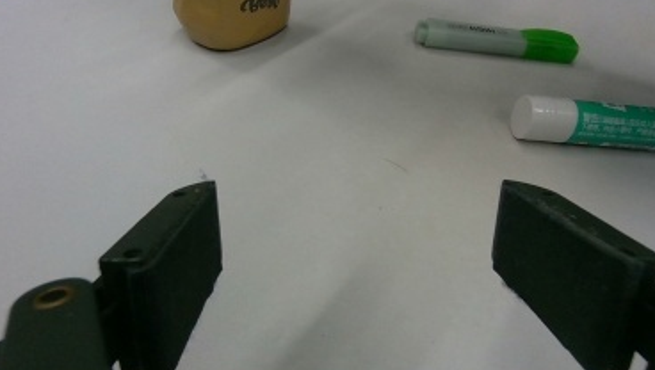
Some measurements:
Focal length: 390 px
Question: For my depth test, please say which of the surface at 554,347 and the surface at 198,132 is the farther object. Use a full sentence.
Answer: When the surface at 554,347 and the surface at 198,132 are compared by camera distance, the farther is the surface at 198,132.

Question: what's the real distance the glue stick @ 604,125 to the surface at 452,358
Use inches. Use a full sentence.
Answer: Taking depth into account, the glue stick @ 604,125 and the surface at 452,358 are 6.2 inches apart.

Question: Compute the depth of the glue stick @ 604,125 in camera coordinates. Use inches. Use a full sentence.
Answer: The distance from the camera to the glue stick @ 604,125 comes out to 8.3 inches.

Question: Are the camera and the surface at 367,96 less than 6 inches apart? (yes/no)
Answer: No.

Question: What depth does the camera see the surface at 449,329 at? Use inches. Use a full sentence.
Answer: From the lens, the surface at 449,329 is about 6.0 inches away.

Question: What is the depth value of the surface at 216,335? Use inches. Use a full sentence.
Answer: Along the camera's viewing axis, the surface at 216,335 is 5.7 inches out.

